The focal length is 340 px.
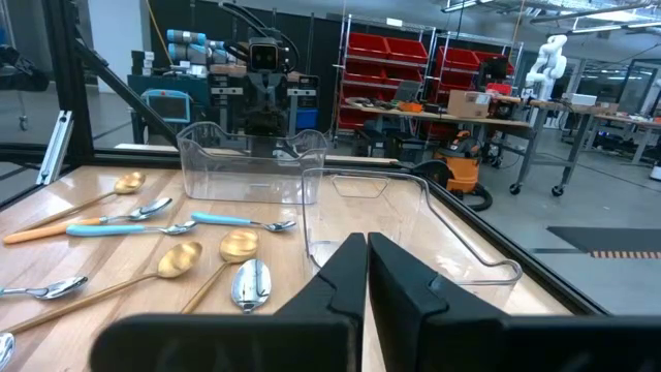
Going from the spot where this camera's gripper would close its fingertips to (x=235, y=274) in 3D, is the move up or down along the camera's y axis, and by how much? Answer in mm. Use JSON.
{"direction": "down", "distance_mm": 79}

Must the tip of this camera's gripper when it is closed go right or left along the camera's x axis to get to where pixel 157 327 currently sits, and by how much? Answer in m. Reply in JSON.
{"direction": "left", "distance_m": 0.029}

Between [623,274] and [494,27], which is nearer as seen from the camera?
[623,274]

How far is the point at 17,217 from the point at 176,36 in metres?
2.702

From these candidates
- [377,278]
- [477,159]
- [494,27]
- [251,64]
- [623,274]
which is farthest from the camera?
[494,27]

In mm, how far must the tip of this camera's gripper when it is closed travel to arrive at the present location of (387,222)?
466

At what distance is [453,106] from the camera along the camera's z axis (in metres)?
3.027

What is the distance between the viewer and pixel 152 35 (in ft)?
11.399

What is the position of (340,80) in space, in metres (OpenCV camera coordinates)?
(0.074, -1.312, 4.169)

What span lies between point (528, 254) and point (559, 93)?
11.838 ft

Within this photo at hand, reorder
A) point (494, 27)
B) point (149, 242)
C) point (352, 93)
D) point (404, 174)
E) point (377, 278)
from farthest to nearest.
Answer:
point (494, 27) → point (352, 93) → point (404, 174) → point (149, 242) → point (377, 278)

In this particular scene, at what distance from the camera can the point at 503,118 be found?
3373mm

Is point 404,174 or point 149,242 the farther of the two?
point 404,174

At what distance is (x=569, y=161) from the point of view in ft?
11.357

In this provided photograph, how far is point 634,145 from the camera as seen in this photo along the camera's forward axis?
193.51 inches

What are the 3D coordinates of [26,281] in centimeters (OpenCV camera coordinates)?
(-31.8, 9.9, 34.1)

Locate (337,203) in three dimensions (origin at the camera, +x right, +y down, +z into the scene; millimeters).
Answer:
(5, 33, 623)

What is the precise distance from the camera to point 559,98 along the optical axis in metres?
3.274

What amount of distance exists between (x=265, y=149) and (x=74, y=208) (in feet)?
1.051

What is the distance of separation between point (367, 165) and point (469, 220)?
31.0 cm

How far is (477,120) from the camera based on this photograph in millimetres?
3071

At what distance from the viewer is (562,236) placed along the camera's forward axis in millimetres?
2546

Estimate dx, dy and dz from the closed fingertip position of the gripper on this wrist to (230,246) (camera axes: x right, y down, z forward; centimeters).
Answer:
(-14.2, 5.9, 31.3)

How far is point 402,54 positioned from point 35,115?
412.0 centimetres

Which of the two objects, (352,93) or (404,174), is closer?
(404,174)

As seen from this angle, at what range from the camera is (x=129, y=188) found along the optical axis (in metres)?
0.559

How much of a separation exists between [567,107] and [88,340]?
12.650 ft
